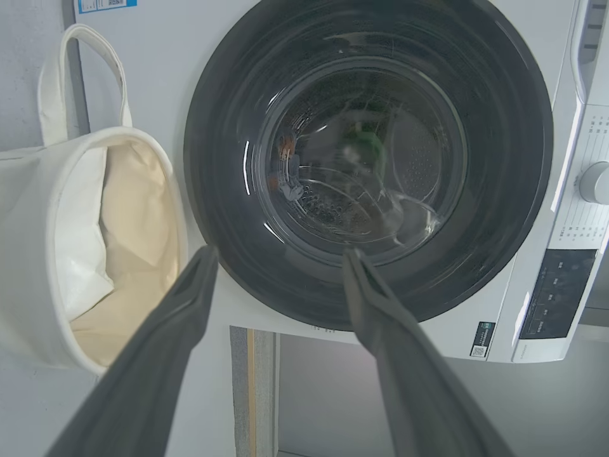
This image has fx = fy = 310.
Please report the distance between the lens and the surface at [96, 284]. Give it in inches. -> 18.9 in.
In this photo, does the surface at [468, 231] lie less than 30 in from the point the shot was taken from? -> Yes.
Measure the surface at [496, 64] to the surface at [96, 284], straight line. Give it in inches. -> 24.9 in.
depth from camera for the surface at [368, 25]
Give it in inches. -> 15.2 in.
Let me know the depth of the surface at [496, 64]. Give it in inches. -> 14.3 in.
What distance is the surface at [288, 121] from the camera at in inches? -> 18.7 in.
What's the range from the camera to the surface at [523, 288] in inches? -> 18.7 in.
In this picture, how far from the camera is the surface at [278, 77] in inches? -> 16.9 in.
